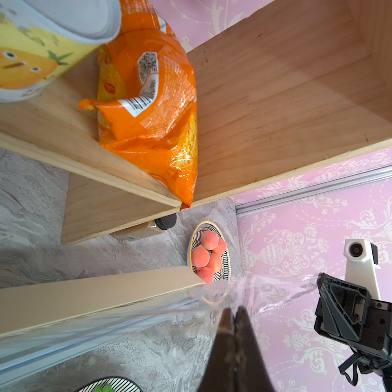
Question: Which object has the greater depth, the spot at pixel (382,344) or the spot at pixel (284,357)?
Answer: the spot at pixel (284,357)

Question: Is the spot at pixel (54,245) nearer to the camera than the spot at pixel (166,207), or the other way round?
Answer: the spot at pixel (166,207)

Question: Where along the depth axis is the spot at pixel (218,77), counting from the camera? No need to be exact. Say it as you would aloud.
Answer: two hundred fifty-seven millimetres

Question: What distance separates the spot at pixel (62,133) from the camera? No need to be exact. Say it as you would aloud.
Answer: one hundred fifty millimetres

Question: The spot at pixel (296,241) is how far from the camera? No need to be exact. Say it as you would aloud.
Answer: eight hundred sixteen millimetres

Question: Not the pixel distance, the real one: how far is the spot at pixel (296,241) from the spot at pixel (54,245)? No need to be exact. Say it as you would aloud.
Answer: seven hundred sixty-two millimetres

